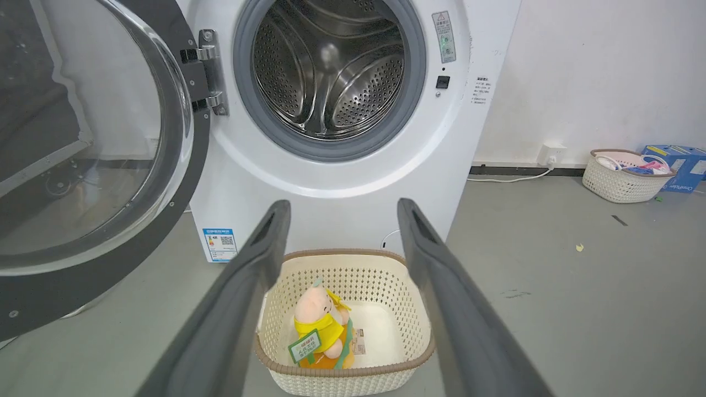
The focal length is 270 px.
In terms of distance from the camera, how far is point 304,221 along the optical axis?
62.1 cm

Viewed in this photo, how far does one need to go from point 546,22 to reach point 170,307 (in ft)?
4.643

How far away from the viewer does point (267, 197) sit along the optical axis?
0.580 meters

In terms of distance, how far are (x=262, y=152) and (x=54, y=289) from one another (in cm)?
35.8

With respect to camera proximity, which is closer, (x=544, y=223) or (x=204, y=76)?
(x=204, y=76)

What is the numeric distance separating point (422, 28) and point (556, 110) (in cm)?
96.1

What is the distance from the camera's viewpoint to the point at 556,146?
1.145m

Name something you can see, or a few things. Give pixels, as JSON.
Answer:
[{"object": "blue box", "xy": [684, 165]}]

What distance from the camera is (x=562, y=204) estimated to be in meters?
1.036

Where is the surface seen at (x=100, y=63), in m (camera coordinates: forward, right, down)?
(0.288, -0.277, -0.143)

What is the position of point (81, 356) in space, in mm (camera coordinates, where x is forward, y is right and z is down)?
(501, -526, 328)

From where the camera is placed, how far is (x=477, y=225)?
3.000ft

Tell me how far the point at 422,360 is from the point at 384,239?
0.308m

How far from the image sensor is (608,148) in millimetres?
1164

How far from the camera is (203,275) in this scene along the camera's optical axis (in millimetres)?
682

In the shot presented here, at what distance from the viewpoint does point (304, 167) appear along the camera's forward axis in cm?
56.9

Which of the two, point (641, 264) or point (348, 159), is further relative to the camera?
point (641, 264)

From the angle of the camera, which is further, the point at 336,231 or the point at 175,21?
the point at 336,231
